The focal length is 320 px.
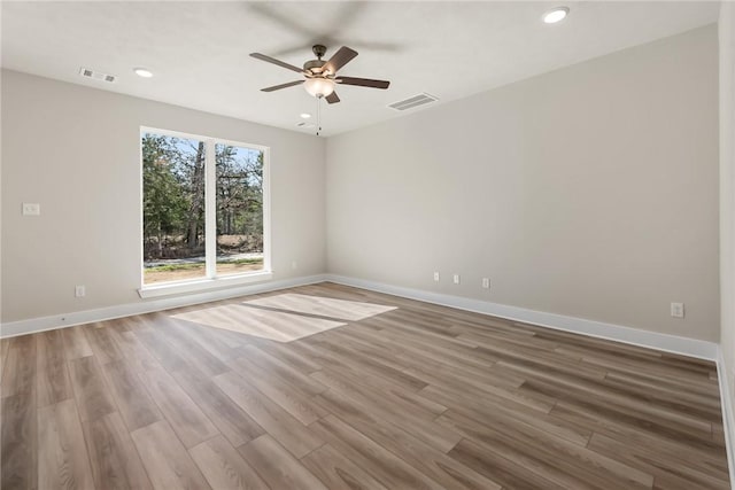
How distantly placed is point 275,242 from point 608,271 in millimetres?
4722

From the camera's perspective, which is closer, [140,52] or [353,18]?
[353,18]

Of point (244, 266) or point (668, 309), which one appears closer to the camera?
point (668, 309)

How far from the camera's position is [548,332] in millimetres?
3430

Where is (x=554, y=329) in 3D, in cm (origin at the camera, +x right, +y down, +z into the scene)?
(204, 93, 350)

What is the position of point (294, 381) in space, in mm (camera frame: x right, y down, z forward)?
(-548, 1027, 2402)

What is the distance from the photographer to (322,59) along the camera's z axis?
3.23 m

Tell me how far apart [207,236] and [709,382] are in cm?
569

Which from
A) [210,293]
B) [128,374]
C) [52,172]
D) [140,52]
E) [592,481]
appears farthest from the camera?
[210,293]

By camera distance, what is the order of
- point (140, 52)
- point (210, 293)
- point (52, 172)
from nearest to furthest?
point (140, 52) < point (52, 172) < point (210, 293)

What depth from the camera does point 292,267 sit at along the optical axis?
591cm

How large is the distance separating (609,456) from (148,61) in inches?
187

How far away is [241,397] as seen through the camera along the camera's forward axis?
219 cm

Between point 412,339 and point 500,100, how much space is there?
9.86 ft

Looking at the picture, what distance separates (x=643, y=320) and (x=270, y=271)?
16.5 feet

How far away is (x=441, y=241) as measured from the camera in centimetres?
456

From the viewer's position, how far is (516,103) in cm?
374

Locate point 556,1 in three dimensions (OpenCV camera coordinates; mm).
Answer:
(1401, -1805, 2371)

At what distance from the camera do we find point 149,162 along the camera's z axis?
14.4 ft

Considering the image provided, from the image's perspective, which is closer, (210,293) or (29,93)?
(29,93)

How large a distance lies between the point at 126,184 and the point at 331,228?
3.28 metres

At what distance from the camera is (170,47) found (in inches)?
116

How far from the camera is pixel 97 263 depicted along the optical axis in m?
3.90
